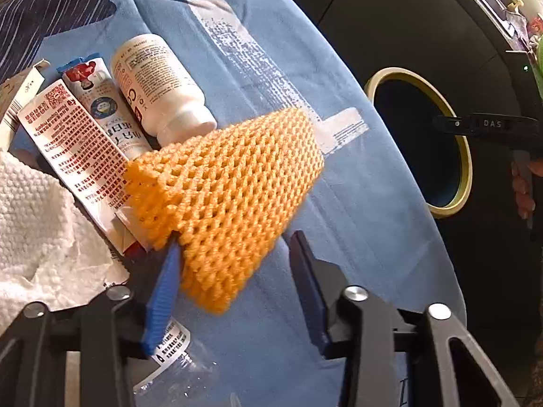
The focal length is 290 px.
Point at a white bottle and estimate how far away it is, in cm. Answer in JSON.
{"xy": [166, 100], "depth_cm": 17.1}
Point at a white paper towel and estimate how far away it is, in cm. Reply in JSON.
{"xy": [15, 242], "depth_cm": 10.9}
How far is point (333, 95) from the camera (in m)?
0.261
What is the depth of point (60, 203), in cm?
10.9
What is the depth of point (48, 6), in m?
0.207
